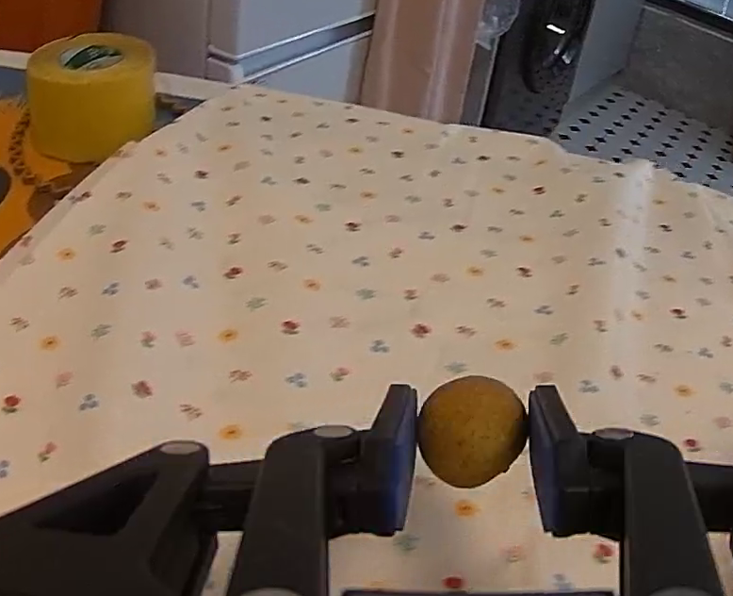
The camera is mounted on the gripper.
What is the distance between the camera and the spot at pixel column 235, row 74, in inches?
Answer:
34.9 inches, roughly.
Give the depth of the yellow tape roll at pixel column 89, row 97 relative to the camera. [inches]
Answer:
Looks like 14.0 inches.
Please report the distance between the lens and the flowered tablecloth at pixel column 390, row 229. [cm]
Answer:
I'd say 35.4 centimetres.
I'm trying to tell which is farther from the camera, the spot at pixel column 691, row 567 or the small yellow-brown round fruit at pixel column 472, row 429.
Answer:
The small yellow-brown round fruit at pixel column 472, row 429 is further.
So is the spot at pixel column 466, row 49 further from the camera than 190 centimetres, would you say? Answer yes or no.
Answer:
no
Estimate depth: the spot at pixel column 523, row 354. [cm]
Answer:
That's 29.3 centimetres.
